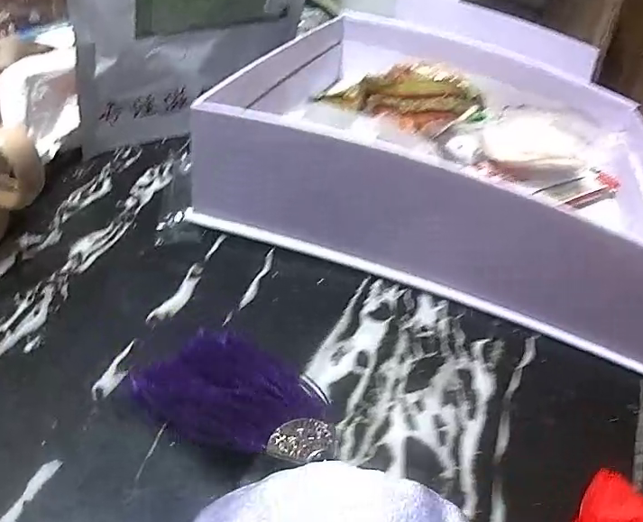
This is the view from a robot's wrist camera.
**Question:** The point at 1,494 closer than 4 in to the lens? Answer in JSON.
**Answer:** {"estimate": false}

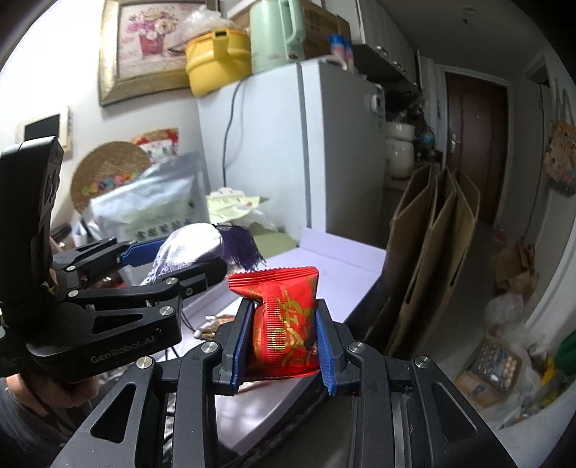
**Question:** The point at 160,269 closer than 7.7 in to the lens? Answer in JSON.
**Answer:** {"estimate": true}

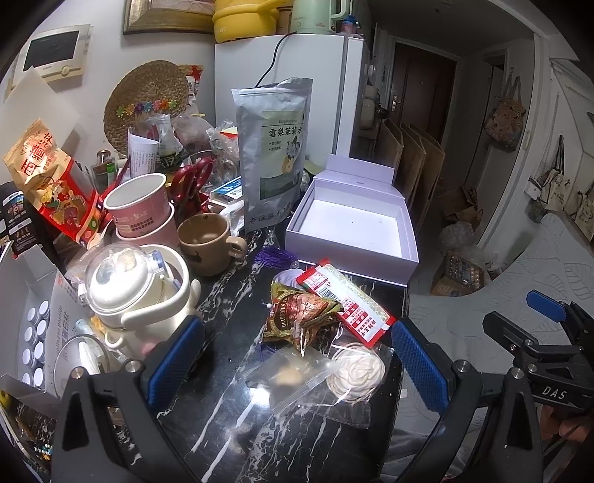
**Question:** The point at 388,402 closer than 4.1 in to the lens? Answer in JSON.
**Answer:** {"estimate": false}

